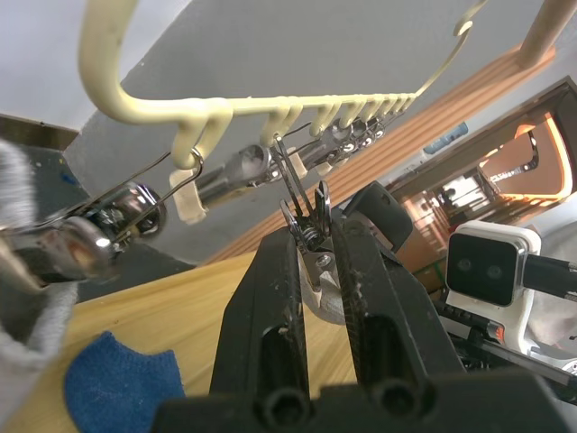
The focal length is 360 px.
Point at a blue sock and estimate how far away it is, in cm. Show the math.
Location: (117, 385)
Edge pixels: (64, 382), (180, 382)
Apparent size = 180 - 64 = 116 px
Physical size: about 9.5 cm
Distance = focal length * physical size / apparent size = 360 * 9.5 / 116 = 29.5 cm
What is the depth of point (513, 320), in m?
0.186
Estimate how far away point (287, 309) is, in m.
0.069
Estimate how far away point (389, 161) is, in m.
0.490
